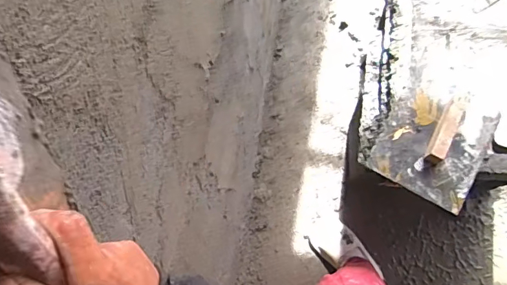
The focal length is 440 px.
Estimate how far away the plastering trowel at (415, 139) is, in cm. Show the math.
Opposite edges: (476, 94), (422, 198)
Physical size ~ 25.9 cm
Apparent size = sqrt((476 - 422)**2 + (198 - 94)**2) = 117 px
Depth = focal length * physical size / apparent size = 440 * 25.9 / 117 = 97.4 cm
